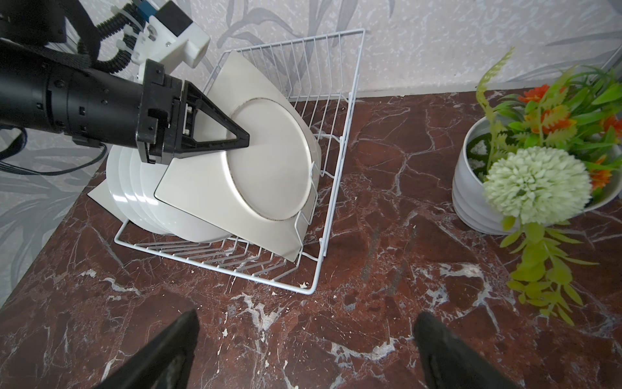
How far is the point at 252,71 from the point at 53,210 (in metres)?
0.748

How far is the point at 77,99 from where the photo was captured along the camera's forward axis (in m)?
0.170

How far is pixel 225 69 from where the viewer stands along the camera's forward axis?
271 millimetres

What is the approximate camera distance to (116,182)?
325 millimetres

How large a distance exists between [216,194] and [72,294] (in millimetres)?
504

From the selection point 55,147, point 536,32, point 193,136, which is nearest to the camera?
point 193,136

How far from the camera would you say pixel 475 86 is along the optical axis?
1.486ft

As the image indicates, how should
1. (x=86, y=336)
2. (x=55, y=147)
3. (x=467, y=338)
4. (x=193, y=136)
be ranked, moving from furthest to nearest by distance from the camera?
1. (x=55, y=147)
2. (x=86, y=336)
3. (x=467, y=338)
4. (x=193, y=136)

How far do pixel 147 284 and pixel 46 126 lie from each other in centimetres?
34.9

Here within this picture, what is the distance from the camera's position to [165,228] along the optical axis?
32.3cm

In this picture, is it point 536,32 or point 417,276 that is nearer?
point 417,276

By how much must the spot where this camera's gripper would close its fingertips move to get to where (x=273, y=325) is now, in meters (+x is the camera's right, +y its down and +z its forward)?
(-0.045, 0.135, 0.241)

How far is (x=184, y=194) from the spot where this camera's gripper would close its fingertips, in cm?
18.0

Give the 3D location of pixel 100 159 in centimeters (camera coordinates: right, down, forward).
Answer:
(-65.2, -11.0, 70.2)

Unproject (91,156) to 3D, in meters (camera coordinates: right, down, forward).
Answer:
(-0.672, -0.118, 0.695)

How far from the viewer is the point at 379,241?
1.145 feet

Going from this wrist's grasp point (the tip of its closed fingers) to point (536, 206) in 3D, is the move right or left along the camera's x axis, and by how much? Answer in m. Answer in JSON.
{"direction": "right", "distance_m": 0.190}

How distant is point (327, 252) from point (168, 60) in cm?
31.1

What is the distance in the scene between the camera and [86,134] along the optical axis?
183mm

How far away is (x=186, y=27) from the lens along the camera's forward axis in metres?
0.221

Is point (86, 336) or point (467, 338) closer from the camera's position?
point (467, 338)

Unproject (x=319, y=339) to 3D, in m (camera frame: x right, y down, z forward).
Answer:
(0.023, 0.190, 0.311)

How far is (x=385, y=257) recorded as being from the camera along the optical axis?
1.103ft

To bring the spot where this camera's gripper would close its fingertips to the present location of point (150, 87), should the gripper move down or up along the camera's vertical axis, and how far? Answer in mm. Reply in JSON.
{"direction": "up", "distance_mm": 134}

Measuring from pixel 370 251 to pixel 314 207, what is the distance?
4.66 inches

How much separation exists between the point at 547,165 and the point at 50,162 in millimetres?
1005
